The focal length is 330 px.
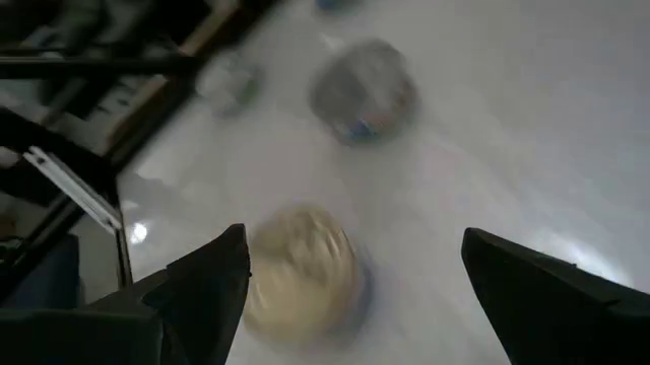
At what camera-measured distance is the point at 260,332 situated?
0.652ft

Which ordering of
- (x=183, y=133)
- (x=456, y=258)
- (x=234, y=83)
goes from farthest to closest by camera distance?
1. (x=183, y=133)
2. (x=234, y=83)
3. (x=456, y=258)

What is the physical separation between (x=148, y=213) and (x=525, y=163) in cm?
40.9

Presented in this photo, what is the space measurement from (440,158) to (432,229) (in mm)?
55

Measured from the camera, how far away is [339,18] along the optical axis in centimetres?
39.2

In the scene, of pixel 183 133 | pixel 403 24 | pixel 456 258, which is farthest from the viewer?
pixel 183 133

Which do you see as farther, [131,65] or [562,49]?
[131,65]

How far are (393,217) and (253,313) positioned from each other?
0.378 feet

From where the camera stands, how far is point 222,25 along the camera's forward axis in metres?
0.50

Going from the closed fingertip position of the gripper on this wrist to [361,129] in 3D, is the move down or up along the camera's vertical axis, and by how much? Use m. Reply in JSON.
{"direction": "up", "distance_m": 0.064}

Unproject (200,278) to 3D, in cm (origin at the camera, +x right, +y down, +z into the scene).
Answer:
(-2.8, 2.1, 7.1)

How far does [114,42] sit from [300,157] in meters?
0.60

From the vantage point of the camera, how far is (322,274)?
0.20 meters

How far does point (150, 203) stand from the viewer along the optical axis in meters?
0.42

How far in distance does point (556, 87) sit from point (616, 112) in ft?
0.13

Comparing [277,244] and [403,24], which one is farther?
[403,24]

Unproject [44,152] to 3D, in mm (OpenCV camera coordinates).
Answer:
(-356, -40, 408)

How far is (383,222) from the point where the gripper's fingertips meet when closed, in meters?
0.14

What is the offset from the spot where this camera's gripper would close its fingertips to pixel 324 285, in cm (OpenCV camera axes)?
(-1.3, 4.1, 8.5)

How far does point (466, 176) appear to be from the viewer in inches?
8.83

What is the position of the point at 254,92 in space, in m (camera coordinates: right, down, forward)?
(-0.093, -0.115, 0.413)

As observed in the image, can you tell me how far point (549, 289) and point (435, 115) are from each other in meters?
0.21

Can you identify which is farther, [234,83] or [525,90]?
[234,83]

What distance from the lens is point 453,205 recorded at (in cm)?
22.0

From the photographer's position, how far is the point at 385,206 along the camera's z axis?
24.6 centimetres

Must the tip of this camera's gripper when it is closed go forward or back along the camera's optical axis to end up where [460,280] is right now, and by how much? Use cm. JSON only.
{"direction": "forward", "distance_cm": 8.8}

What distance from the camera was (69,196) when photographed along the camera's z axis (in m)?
0.42
